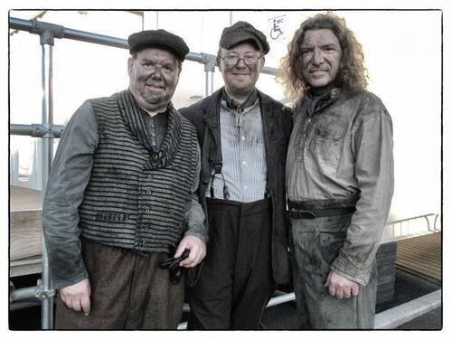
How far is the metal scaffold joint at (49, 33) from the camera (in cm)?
154.9
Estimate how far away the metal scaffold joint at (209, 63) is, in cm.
208.6
